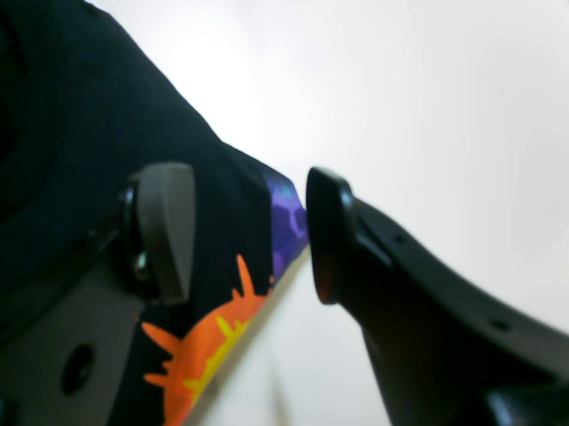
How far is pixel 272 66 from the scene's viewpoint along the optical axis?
0.798 feet

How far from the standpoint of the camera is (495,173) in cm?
27.3

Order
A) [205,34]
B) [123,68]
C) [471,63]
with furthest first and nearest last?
[471,63] > [205,34] > [123,68]

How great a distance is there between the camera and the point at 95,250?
72 millimetres

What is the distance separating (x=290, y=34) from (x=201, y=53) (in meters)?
0.07

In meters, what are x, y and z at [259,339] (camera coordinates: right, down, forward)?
(-0.016, 0.076, 0.195)

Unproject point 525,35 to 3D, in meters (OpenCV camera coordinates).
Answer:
(0.221, -0.165, 0.325)

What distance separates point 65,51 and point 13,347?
201 millimetres

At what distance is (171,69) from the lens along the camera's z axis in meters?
0.22

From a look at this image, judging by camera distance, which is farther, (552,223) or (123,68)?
(552,223)

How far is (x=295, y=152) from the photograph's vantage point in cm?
23.1

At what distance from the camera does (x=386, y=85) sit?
267 millimetres

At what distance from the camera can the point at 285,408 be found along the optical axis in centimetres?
18.9

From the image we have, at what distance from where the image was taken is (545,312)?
0.832ft

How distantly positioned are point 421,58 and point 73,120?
269 mm

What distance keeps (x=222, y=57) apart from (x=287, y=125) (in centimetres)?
7.0

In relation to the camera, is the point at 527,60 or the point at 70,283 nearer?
the point at 70,283

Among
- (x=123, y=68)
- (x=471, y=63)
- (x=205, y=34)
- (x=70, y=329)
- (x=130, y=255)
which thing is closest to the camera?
(x=70, y=329)

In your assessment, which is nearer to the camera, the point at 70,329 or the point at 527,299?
the point at 70,329

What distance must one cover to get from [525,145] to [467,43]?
102 mm

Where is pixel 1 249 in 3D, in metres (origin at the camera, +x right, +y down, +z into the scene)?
(-0.139, 0.018, 0.144)

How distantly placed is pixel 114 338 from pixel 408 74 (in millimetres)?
283

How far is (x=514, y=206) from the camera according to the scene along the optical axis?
27.0 cm
